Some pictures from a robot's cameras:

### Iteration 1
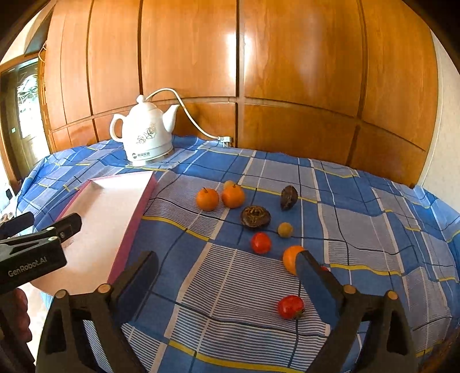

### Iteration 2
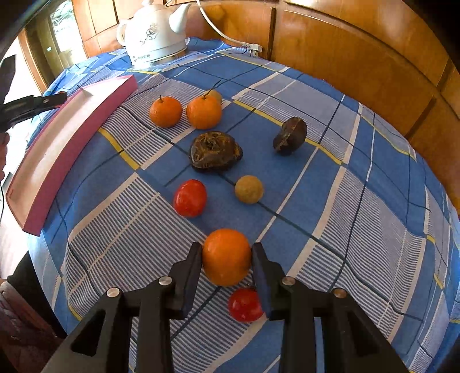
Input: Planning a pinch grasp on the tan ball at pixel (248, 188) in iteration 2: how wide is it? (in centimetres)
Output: About 2.4 cm.
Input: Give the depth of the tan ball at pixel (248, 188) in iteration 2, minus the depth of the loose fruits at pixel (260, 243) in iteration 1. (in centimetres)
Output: -8.4 cm.
